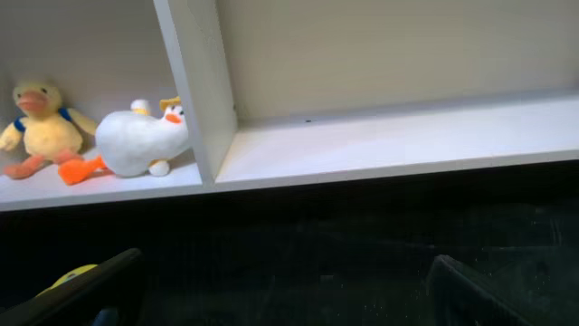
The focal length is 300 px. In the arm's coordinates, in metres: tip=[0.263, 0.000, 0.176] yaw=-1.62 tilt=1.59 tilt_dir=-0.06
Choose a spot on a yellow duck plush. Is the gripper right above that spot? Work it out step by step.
Yellow duck plush: at (52, 139)
Spot straight below the gripper: below the image
Gap right in the image: about -0.329 m
Gap up in the image: about 0.290 m
Image right, in the arm's axes = (cos(yaw), sin(yaw)) = (cos(-1.62), sin(-1.62)) = (-0.049, -0.999)
Image up, in the arm's axes = (-sin(yaw), cos(yaw)) = (0.999, -0.049)
Move = gap right * image right + gap up * image up = -0.329 * (-0.049, -0.999) + 0.290 * (0.999, -0.049) = (0.306, 0.314) m
Target = tip + move = (0.263, 0.000) + (0.306, 0.314) = (0.569, 0.314) m
Distance to move = sqrt(0.306^2 + 0.314^2) = 0.438 m
Lined up (within 0.02 m)? 0.438 >= 0.02, so no
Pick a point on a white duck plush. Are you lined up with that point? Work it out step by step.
White duck plush: at (141, 140)
Spot straight below the gripper: below the image
Gap right in the image: about -0.169 m
Gap up in the image: about 0.224 m
Image right, in the arm's axes = (cos(yaw), sin(yaw)) = (cos(-1.62), sin(-1.62)) = (-0.049, -0.999)
Image up, in the arm's axes = (-sin(yaw), cos(yaw)) = (0.999, -0.049)
Move = gap right * image right + gap up * image up = -0.169 * (-0.049, -0.999) + 0.224 * (0.999, -0.049) = (0.232, 0.158) m
Target = tip + move = (0.263, 0.000) + (0.232, 0.158) = (0.495, 0.158) m
Distance to move = sqrt(0.232^2 + 0.158^2) = 0.281 m
Lined up (within 0.02 m)? 0.281 >= 0.02, so no
